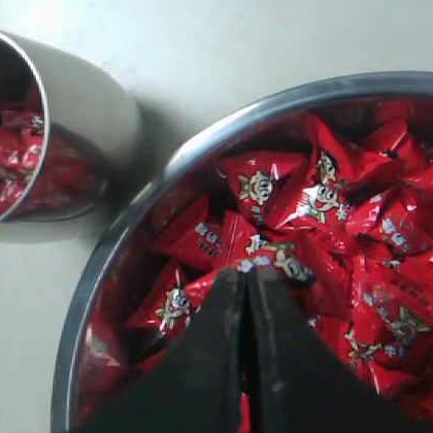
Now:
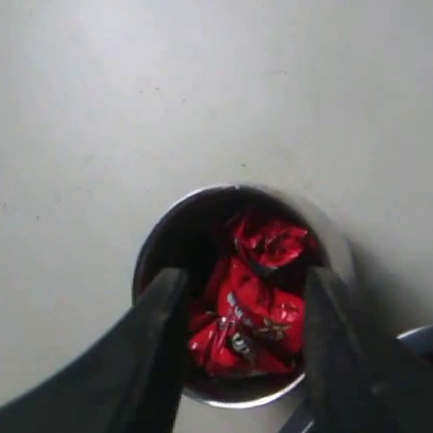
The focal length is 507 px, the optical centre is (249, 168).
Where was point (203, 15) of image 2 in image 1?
out of view
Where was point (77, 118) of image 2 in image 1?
out of view
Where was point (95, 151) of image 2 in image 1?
out of view
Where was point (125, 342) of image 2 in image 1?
on the gripper
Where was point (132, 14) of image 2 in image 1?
out of view
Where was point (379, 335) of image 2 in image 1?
on the gripper
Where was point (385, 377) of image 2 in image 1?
on the gripper
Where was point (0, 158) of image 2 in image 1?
out of view
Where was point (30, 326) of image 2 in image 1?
out of view
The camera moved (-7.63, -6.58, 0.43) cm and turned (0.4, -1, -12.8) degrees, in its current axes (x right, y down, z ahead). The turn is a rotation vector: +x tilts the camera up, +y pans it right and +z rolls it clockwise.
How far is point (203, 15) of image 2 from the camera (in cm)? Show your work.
Same point in image 1: out of view, so can't triangulate
Depth by eye ≈ 25.3 cm
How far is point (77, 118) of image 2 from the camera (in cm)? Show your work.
Same point in image 1: out of view, so can't triangulate
Depth by eye ≈ 26.4 cm
